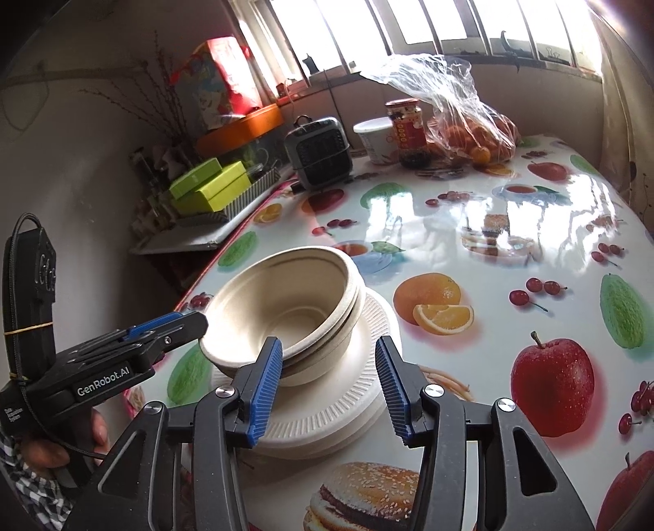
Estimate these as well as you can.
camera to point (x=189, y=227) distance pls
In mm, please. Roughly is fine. 701 mm
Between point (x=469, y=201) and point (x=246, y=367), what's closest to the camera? point (x=246, y=367)
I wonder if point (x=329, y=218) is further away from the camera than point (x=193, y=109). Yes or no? no
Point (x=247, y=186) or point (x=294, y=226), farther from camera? point (x=247, y=186)
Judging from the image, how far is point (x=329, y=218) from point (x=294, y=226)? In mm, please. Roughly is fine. 63 mm
